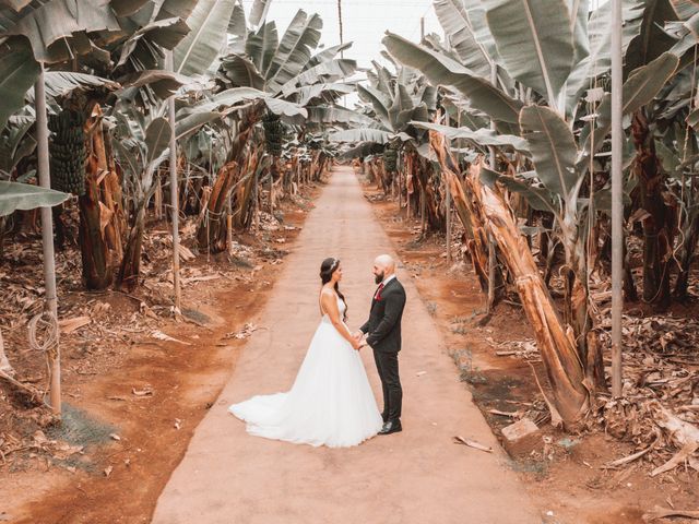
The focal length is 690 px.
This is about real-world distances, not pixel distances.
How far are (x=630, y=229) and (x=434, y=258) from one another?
4.42 m

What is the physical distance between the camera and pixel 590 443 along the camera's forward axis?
574 cm

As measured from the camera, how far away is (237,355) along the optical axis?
9008 mm

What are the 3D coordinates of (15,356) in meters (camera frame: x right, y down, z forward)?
(-3.57, 1.01, 7.40)

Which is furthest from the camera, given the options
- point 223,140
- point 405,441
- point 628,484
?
point 223,140

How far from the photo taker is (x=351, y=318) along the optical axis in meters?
10.6

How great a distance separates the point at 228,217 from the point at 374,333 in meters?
8.41

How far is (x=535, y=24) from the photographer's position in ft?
19.9

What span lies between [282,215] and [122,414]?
18240 mm

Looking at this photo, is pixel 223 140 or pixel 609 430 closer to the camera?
pixel 609 430

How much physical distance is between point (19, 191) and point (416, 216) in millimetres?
20072

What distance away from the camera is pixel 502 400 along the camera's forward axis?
718cm

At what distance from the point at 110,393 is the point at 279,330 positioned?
317 cm

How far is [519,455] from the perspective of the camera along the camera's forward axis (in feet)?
19.2

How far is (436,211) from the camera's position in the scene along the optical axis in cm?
1839

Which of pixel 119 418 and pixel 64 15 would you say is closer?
pixel 64 15

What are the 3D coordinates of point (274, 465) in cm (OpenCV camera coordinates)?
(-60, 164, 557)

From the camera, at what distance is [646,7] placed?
6.94m

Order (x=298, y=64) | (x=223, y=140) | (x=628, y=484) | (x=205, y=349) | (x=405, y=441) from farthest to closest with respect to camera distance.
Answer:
(x=223, y=140) > (x=298, y=64) > (x=205, y=349) > (x=405, y=441) > (x=628, y=484)

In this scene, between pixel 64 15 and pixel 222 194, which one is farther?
pixel 222 194

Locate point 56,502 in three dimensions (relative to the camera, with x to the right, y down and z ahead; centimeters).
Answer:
(-208, 171, 491)

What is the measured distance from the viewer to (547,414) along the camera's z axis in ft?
21.0

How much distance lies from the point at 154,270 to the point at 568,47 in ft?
28.8
